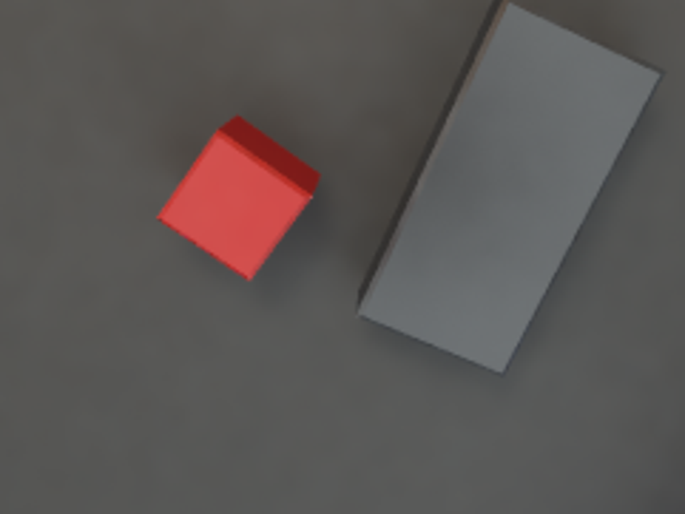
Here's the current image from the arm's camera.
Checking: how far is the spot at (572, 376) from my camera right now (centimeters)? About 21.5 centimeters
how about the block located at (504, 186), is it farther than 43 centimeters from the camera No
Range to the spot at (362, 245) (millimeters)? About 207 millimeters
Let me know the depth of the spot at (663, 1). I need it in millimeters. About 184 millimeters
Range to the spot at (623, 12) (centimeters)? About 18.5 centimeters
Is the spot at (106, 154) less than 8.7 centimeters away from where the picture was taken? No
